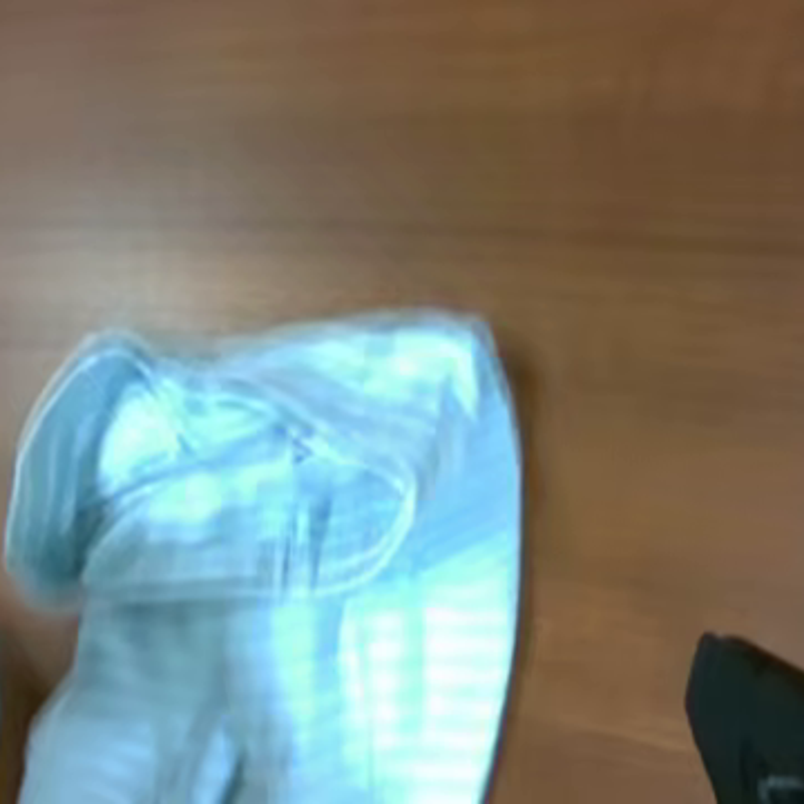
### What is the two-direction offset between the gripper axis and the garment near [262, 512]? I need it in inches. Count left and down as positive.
[1.4, 2.8]

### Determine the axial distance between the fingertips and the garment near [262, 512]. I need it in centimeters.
14.5

